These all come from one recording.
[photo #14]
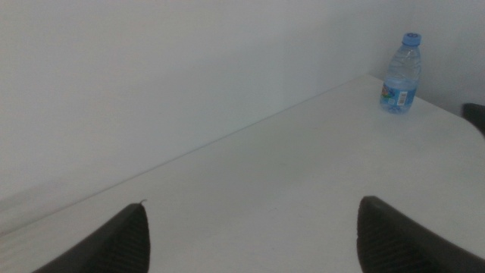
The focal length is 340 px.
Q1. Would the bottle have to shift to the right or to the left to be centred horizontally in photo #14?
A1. Left

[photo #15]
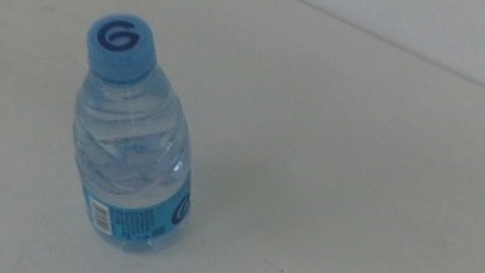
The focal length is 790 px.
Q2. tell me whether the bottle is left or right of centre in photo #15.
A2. Left

